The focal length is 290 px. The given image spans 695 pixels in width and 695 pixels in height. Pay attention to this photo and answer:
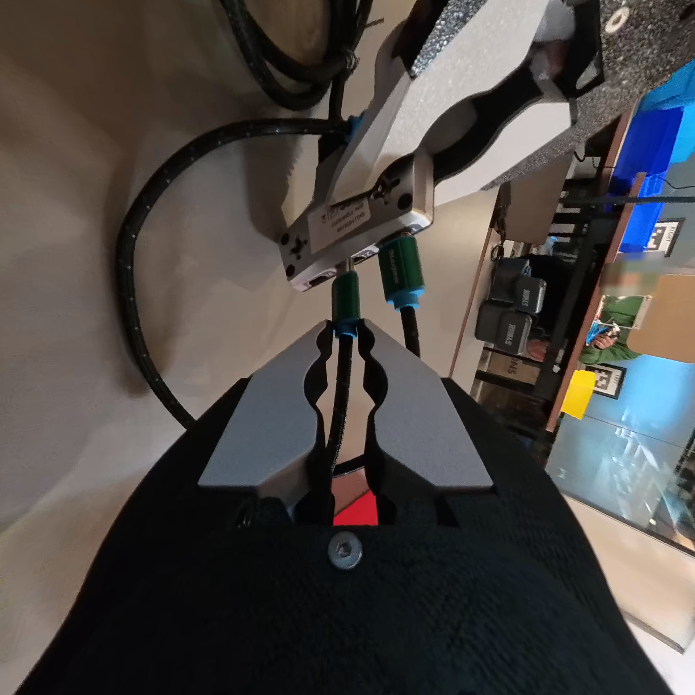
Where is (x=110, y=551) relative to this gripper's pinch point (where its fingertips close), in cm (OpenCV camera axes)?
(-4.3, 5.1, -10.0)

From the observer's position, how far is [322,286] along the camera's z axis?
0.749ft

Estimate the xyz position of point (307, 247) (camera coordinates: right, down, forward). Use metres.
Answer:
(-0.023, -0.057, 0.165)

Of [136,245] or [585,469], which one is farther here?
[585,469]

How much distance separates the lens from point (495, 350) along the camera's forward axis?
2564mm

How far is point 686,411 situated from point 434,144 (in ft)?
13.46

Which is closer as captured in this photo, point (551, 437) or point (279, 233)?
point (279, 233)

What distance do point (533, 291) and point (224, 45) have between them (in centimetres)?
52.4

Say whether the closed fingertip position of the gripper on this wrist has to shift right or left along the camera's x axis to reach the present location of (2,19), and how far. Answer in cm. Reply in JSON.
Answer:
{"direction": "left", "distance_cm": 10.8}

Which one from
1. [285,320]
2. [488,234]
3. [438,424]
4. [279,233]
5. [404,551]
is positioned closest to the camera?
[404,551]

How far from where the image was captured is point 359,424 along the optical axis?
330 millimetres

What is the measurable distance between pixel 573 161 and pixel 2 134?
2979 millimetres

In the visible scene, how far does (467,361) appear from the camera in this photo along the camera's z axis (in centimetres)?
58.6

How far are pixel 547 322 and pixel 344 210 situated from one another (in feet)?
5.65

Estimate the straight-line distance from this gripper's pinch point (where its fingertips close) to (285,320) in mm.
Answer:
72

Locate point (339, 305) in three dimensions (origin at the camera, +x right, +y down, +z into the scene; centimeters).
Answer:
(-0.4, -2.1, 14.4)

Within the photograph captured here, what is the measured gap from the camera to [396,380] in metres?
0.09

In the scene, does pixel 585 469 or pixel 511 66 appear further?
pixel 585 469

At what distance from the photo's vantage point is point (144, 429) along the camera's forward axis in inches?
6.19

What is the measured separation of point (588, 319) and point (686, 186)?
2.71m

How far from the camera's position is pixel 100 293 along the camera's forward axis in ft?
0.42

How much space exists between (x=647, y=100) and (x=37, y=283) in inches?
92.61

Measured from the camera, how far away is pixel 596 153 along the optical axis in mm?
1385

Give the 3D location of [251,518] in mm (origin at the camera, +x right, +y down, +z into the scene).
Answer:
(-20, 36, 61)

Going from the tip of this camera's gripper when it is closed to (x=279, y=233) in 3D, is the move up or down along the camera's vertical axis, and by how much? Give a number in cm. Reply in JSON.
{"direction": "up", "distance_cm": 5.9}

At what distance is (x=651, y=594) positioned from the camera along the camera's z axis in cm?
292.7

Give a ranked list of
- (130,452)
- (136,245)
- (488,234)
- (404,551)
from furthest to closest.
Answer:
1. (488,234)
2. (130,452)
3. (136,245)
4. (404,551)
